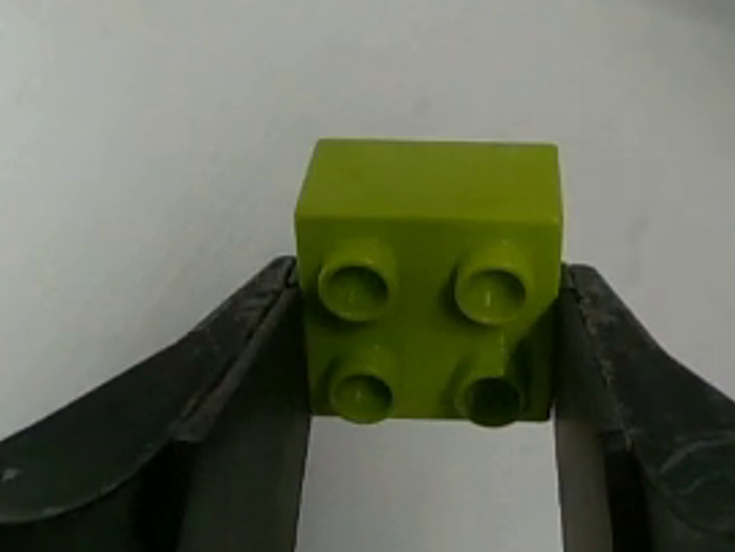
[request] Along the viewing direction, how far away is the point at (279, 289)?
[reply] 134 mm
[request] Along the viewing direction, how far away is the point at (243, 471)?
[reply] 105 mm
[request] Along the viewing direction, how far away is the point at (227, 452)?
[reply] 98 mm
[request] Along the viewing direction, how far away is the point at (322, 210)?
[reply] 127 mm
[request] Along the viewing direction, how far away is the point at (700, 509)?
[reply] 66 mm
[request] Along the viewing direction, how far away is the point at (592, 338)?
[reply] 112 mm
